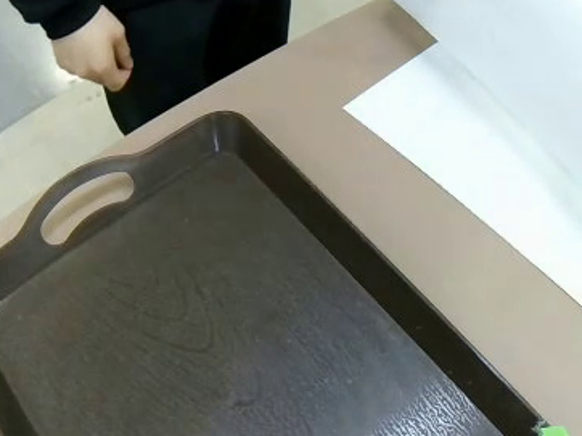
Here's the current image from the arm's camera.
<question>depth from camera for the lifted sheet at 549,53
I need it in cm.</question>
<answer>Around 43.2 cm.</answer>
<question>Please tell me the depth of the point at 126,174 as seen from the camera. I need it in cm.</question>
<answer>Roughly 45.6 cm.</answer>
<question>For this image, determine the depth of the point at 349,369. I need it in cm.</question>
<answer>Estimated at 38.6 cm.</answer>
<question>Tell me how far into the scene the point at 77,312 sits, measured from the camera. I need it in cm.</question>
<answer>It's 40.9 cm away.</answer>
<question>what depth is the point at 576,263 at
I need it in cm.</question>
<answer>Roughly 43.3 cm from the viewpoint.</answer>
